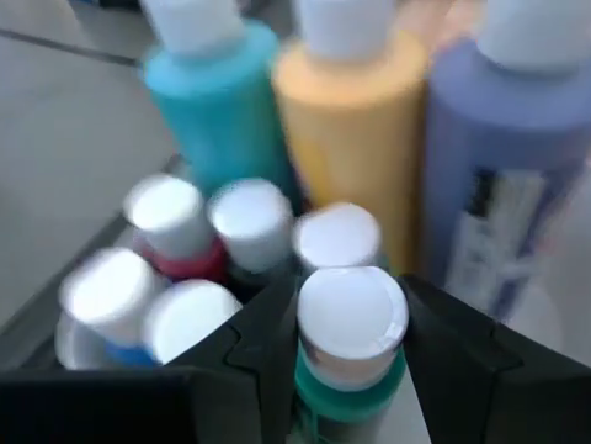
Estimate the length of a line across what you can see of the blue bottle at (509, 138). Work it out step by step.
Real size ≈ 4.6 cm
Edges: (429, 99), (579, 172)
Size in pixels = √((579 − 429)² + (172 − 99)²) = 167 px
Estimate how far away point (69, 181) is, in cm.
166.5
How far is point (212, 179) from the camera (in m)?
0.153
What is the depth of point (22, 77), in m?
2.311
